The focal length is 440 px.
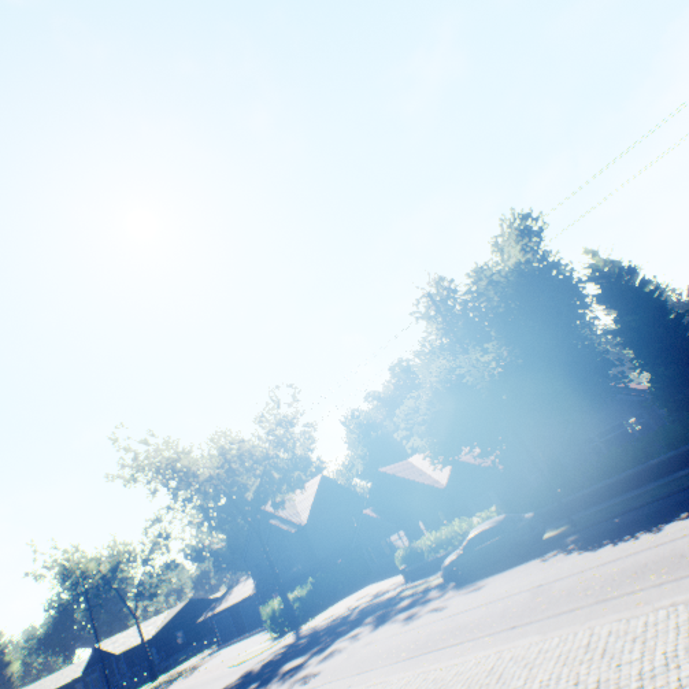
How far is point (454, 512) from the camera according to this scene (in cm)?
3342

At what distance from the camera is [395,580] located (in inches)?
1140

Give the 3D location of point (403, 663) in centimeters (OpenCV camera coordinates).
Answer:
(168, 910, 1184)

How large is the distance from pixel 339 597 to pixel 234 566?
44489mm

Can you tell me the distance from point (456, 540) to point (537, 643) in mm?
15477

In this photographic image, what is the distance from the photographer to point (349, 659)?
49.9 feet

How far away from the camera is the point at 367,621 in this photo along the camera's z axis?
20.1m

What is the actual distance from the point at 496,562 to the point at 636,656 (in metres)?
11.7

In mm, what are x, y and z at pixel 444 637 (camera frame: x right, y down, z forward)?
(2938, 8636, 12254)

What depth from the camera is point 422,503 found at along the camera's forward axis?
35.1 metres

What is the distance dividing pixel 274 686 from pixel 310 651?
3.50 meters

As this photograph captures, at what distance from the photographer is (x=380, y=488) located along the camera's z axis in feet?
123

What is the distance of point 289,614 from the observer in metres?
31.5

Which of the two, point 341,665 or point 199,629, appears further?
point 199,629

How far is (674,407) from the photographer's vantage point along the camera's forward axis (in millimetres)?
19074

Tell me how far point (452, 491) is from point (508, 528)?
51.0 ft

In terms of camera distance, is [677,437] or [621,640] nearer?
[621,640]

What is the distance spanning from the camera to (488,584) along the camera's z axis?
15.7 metres

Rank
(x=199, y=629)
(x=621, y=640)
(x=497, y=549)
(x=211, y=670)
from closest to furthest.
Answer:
(x=621, y=640) < (x=497, y=549) < (x=211, y=670) < (x=199, y=629)

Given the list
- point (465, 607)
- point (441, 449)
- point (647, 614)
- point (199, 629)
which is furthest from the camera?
point (199, 629)

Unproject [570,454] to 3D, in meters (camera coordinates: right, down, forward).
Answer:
(15.30, 7.54, 28.88)

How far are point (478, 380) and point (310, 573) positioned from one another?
3199 centimetres

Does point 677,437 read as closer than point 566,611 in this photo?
No
